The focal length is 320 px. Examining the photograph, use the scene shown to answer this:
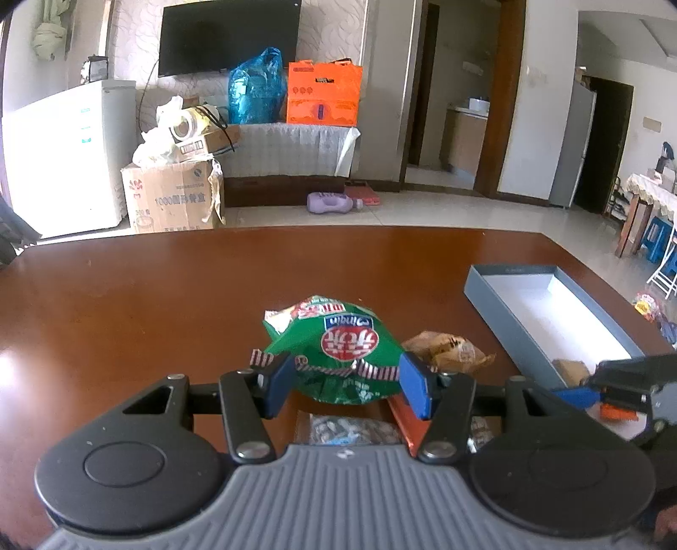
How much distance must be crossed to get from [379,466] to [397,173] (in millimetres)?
2541

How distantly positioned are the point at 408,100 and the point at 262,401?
8.127 ft

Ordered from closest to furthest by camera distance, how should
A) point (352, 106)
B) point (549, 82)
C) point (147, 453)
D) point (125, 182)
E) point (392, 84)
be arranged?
point (147, 453) → point (125, 182) → point (352, 106) → point (392, 84) → point (549, 82)

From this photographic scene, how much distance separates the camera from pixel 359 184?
2.271 metres

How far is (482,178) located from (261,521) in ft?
10.926

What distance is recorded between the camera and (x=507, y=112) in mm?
2376

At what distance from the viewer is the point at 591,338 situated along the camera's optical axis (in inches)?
13.15

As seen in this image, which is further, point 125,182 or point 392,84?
point 392,84

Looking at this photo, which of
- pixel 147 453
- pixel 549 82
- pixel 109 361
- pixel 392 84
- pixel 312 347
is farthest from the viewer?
pixel 549 82

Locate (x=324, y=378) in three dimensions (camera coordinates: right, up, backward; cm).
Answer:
(-1.4, -6.7, -21.2)

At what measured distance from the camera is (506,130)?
2482mm

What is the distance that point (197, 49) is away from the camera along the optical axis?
1488mm

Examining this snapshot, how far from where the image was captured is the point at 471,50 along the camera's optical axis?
9.876ft

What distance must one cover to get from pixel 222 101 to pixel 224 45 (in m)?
0.414

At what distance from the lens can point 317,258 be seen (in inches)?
17.79

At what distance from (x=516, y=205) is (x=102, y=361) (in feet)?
10.989

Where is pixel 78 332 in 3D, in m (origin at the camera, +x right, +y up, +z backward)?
(-0.310, -0.059, -0.267)

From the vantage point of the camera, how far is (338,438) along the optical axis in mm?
197

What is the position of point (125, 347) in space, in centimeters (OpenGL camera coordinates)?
(-22.6, -6.9, -26.5)

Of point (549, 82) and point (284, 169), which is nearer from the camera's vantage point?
point (284, 169)

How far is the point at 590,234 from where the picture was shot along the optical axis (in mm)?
2526

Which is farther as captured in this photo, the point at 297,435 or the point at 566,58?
the point at 566,58

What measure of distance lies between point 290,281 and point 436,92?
395.0 cm
